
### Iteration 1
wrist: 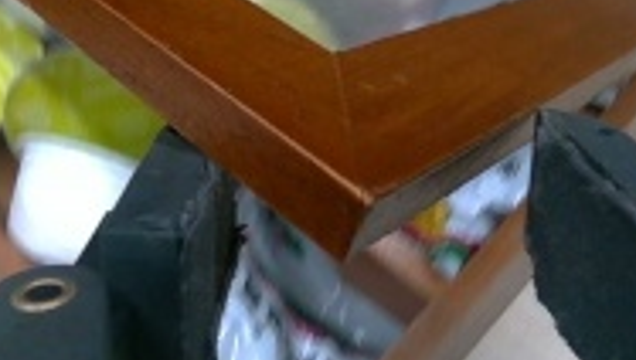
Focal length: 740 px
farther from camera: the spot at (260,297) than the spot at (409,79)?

Yes


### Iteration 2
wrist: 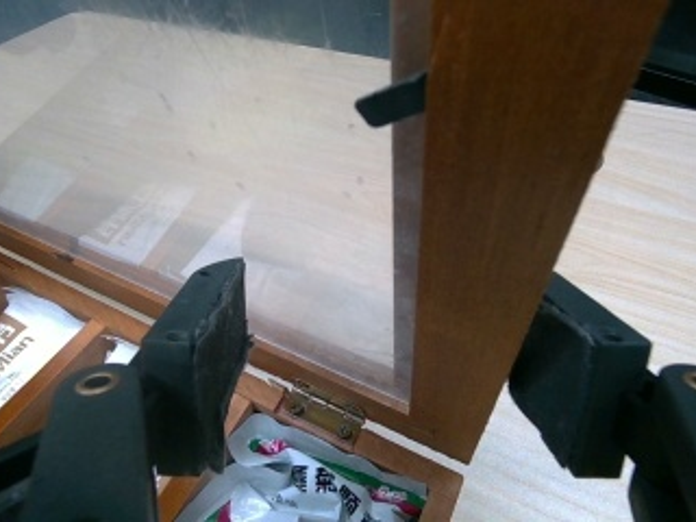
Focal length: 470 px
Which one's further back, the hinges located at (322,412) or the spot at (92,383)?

hinges located at (322,412)

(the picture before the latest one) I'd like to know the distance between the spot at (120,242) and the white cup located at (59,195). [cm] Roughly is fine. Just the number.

12


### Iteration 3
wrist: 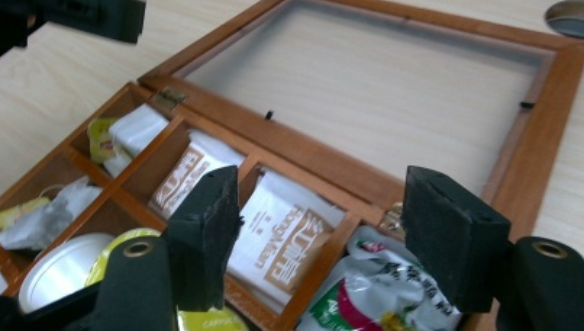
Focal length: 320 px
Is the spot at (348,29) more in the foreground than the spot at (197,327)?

No

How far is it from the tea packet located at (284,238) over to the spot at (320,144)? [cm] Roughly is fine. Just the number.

5

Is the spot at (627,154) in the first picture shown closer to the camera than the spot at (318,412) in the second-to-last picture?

Yes

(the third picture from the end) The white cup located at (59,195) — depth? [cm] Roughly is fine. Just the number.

18

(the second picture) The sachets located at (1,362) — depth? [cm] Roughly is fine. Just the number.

17

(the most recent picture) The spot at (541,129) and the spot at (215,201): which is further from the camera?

spot at (541,129)

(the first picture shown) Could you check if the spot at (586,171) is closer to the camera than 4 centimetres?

No

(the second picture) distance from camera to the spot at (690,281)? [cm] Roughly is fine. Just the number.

23

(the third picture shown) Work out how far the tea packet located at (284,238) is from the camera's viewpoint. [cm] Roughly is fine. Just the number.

16

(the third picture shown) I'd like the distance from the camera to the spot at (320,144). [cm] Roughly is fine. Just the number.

17

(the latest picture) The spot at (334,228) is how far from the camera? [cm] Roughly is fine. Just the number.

16

